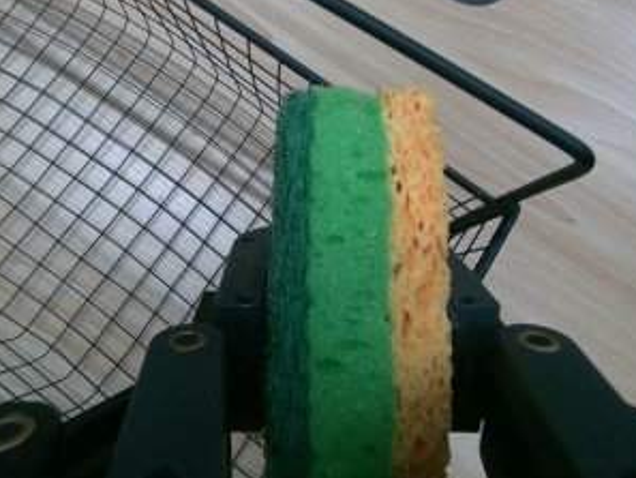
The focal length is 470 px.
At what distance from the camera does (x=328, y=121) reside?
74 mm

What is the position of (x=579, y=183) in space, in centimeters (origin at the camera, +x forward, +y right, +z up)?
(23.5, 12.9, 2.8)

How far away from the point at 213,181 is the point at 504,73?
158mm

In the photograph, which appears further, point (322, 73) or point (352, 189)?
point (322, 73)

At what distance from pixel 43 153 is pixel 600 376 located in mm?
224

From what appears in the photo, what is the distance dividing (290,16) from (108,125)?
0.346 ft

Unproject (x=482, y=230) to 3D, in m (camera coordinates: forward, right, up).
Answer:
(0.224, 0.078, 0.004)

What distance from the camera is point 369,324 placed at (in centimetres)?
6.7

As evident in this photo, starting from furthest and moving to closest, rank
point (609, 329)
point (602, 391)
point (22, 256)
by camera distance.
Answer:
1. point (609, 329)
2. point (22, 256)
3. point (602, 391)

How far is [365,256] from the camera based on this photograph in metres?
0.069

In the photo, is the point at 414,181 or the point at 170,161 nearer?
the point at 414,181

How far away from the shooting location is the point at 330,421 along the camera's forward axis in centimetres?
6.3

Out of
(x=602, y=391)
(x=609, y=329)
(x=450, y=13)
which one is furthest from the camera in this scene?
(x=450, y=13)

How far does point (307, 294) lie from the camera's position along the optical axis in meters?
0.067

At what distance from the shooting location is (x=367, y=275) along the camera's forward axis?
68mm

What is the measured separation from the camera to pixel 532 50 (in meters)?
0.247

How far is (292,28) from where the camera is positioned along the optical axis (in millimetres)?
233

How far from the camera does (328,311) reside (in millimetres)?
66

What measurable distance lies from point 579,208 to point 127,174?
216 millimetres

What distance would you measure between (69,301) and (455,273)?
17.1cm

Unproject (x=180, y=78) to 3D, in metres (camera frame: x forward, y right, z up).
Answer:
(0.222, -0.067, 0.078)

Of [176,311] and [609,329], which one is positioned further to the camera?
[609,329]

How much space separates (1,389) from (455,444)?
0.630ft
